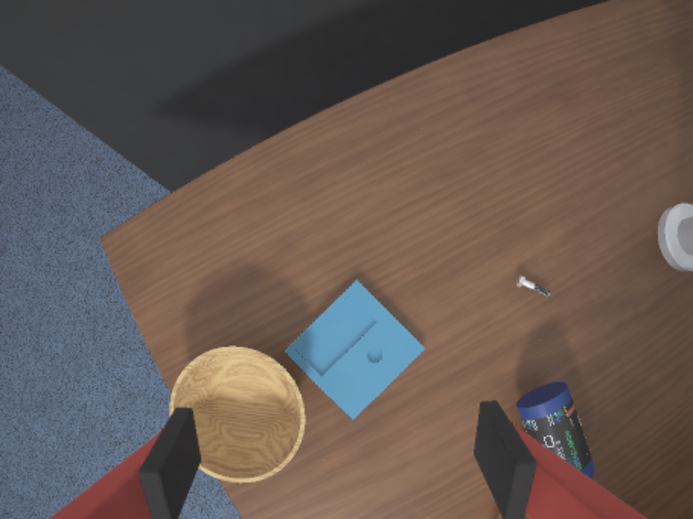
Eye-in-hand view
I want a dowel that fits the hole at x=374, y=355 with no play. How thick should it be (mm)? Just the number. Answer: 16
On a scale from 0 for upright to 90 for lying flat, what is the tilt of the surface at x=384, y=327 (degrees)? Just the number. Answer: 89
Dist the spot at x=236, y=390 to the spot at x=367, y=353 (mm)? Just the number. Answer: 150
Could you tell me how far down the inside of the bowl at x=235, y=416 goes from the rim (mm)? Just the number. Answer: 60
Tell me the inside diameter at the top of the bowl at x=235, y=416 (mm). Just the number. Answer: 131
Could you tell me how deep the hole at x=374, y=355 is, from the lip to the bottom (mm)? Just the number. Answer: 4
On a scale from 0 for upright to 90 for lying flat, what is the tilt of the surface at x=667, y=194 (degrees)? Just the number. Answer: 90
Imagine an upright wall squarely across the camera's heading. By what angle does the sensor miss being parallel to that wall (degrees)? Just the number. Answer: 83
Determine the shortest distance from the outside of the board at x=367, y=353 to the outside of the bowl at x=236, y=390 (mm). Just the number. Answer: 23
